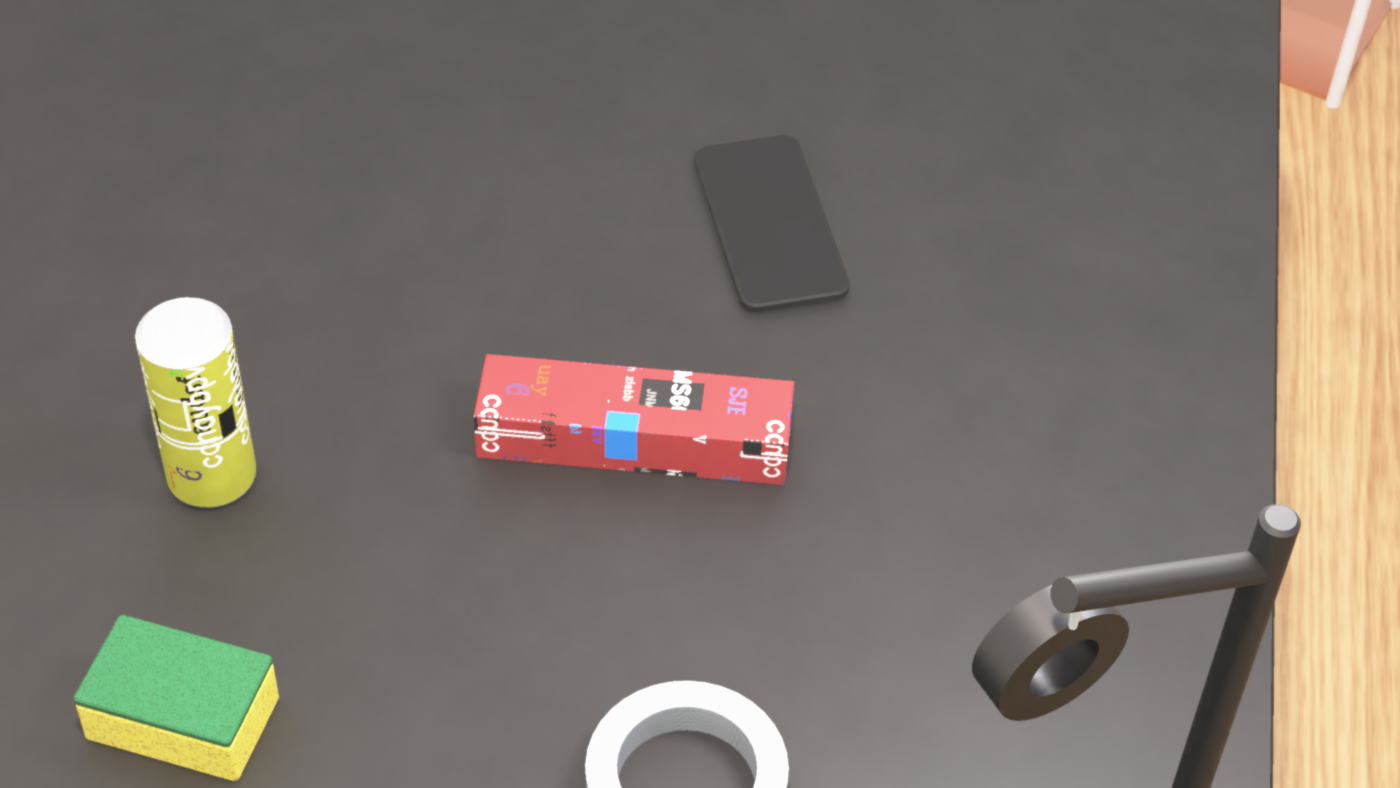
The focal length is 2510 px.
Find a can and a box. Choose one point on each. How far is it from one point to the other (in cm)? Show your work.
Can: pixel (197, 401), depth ≈ 140.8 cm
Box: pixel (633, 419), depth ≈ 148.7 cm
Gap across the image ≈ 24.3 cm
Depth gap = 148.7 - 140.8 = 7.9 cm
Total distance = sqrt(gap across the image^2 + depth gap^2) = sqrt(24.3^2 + 7.9^2) = 25.6 cm
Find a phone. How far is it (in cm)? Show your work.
Location: (771, 223)
Edge pixels: (719, 239), (821, 206)
Size in pixels = sqrt((821 - 719)^2 + (239 - 206)^2) = 107 px
Actual size ≈ 7.3 cm
Depth = focal length * actual size / size in pixels = 2510 * 7.3 / 107 = 171.2 cm
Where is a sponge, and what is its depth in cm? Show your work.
Location: (177, 697)
Edge pixels: (88, 671), (266, 722)
Size in pixels = sqrt((266 - 88)^2 + (722 - 671)^2) = 185 px
Actual size ≈ 10.0 cm
Depth = focal length * actual size / size in pixels = 2510 * 10.0 / 185 = 135.7 cm
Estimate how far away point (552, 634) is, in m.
1.43
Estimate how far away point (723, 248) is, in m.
1.63
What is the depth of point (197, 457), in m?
1.45
